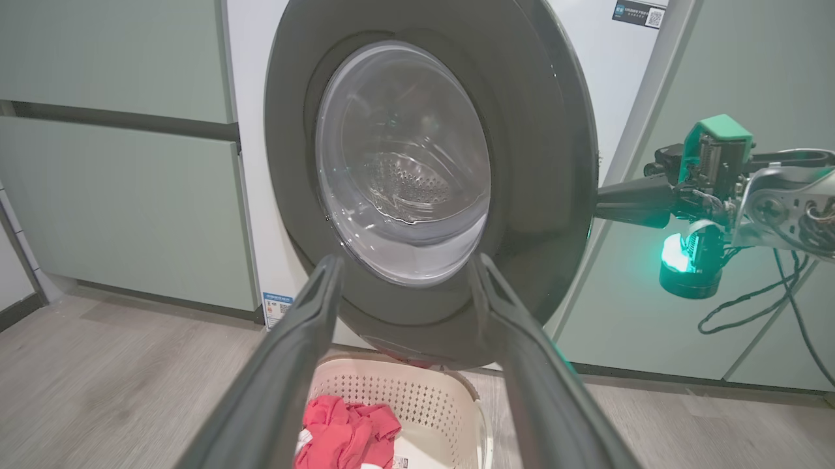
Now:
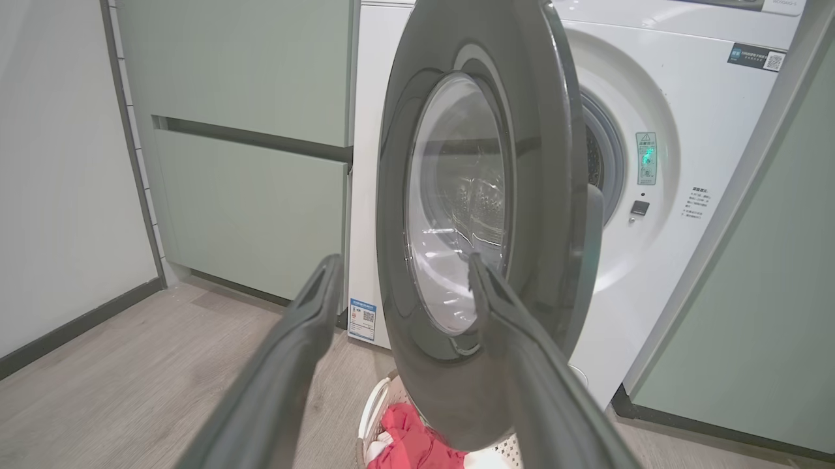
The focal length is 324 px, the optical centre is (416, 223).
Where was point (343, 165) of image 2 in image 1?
[230, 145]
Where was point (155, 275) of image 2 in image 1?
[31, 290]
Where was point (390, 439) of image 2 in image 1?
[309, 436]
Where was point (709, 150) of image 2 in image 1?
[600, 111]
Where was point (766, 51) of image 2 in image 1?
[647, 7]
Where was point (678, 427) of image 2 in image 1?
[593, 374]
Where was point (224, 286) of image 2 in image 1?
[119, 295]
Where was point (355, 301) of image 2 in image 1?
[269, 294]
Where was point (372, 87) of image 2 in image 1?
[252, 53]
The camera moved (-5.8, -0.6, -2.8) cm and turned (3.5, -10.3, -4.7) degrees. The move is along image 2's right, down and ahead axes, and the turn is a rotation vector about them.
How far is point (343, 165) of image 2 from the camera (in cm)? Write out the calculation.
Same point in image 1: (230, 145)
Lens distortion: small
With the camera's turn undone = (230, 145) rotated by (-3.5, 10.3, 4.7) degrees = (308, 160)
Shift in x = 308 - 343 = -35 px
Pixels from centre = 308 - 416 = -108 px
Depth = (focal length * move right - pixels from centre * move ahead) / shift = (324 * (-5.8) - (-108) * (-2.8)) / (-35) = (-1879.2 - 302.4) / (-35) = -2181.6 / (-35) = 62.3 cm
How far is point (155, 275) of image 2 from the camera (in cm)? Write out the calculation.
Same point in image 1: (31, 290)
Lens distortion: too large to triangulate
Estimated depth ≈ 91.0 cm
